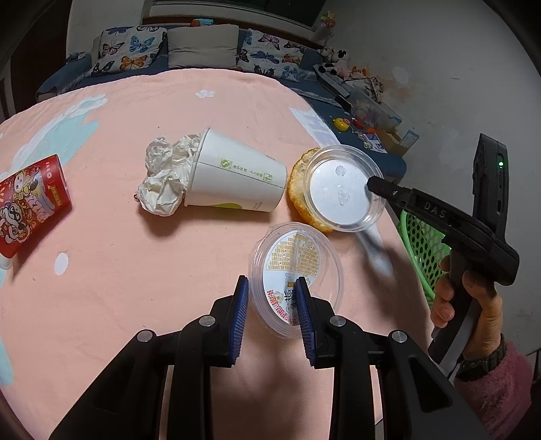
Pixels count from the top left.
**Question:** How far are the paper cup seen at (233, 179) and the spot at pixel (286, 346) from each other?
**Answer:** 14.5 cm

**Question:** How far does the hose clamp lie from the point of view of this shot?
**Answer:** I don't see a hose clamp.

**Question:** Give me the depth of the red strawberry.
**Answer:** This photo doesn't show any red strawberry.

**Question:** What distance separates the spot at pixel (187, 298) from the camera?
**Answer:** 15.0 cm

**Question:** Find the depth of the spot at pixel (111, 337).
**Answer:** 10.9 cm

